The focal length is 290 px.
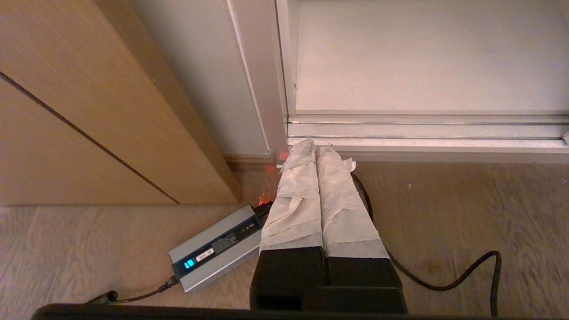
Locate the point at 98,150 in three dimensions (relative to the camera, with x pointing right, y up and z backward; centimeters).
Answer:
(-27.9, 1.9, -43.3)

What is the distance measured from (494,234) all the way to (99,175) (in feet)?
2.709

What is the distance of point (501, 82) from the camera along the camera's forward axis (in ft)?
2.371

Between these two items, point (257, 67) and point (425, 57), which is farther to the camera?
point (425, 57)

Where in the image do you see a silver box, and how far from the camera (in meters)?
(218,246), 0.597 meters

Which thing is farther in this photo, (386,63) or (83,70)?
(386,63)

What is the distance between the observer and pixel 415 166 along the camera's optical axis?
2.360ft

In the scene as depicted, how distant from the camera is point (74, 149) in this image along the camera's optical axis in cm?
43.0

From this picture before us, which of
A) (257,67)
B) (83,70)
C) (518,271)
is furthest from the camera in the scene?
(518,271)

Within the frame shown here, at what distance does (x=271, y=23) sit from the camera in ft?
1.230

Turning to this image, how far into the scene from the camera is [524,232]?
2.107ft

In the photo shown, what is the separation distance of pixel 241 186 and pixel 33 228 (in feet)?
1.650

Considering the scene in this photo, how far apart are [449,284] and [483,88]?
0.480m

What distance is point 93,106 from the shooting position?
1.095ft

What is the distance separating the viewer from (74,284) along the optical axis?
24.43 inches

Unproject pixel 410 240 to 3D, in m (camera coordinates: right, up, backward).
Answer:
(0.282, -0.172, -0.647)

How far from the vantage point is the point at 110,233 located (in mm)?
668

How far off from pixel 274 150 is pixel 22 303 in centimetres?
62.7
